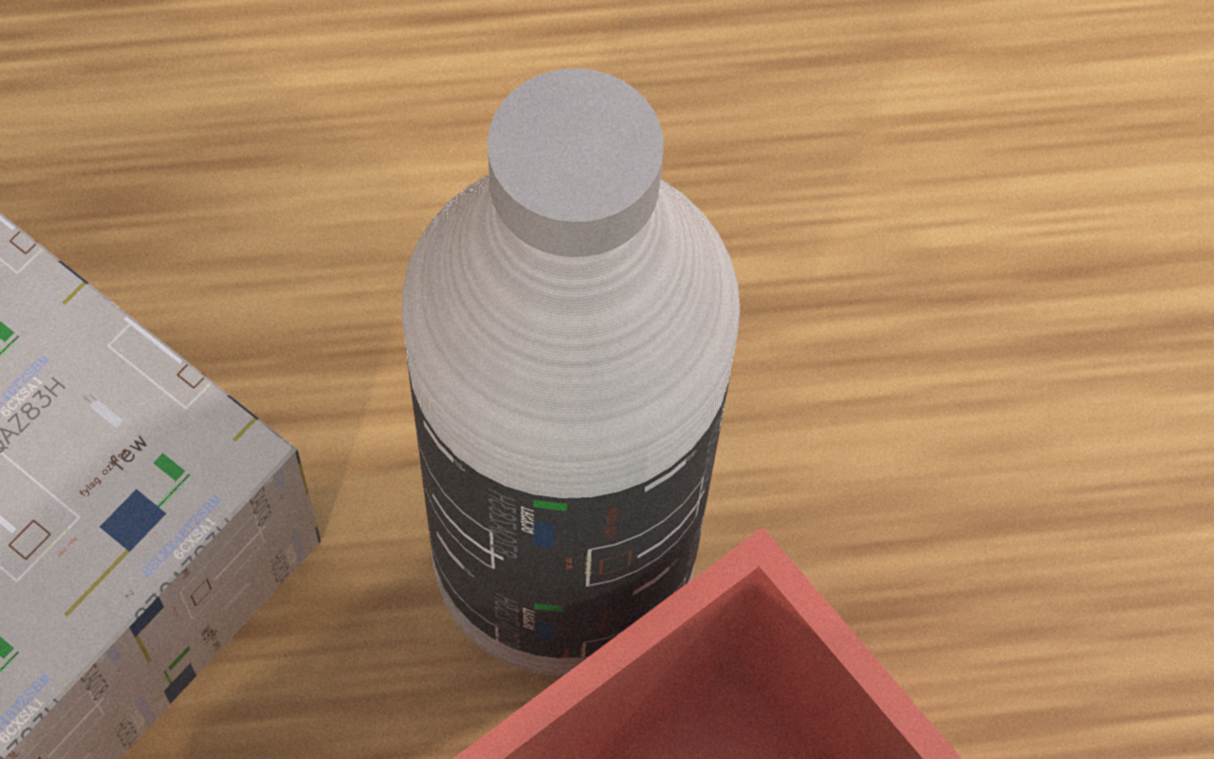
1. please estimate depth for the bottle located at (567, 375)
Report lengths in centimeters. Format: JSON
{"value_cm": 41.8}
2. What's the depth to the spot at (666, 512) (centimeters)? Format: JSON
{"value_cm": 47.8}
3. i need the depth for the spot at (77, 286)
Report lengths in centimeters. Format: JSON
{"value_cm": 53.1}
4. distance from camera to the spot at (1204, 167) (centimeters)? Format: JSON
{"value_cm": 62.5}
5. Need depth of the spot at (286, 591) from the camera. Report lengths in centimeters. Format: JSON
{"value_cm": 56.8}
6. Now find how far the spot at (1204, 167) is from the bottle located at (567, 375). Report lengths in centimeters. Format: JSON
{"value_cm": 27.4}
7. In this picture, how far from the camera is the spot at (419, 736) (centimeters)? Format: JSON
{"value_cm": 55.4}
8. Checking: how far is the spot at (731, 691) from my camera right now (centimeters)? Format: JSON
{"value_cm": 55.8}
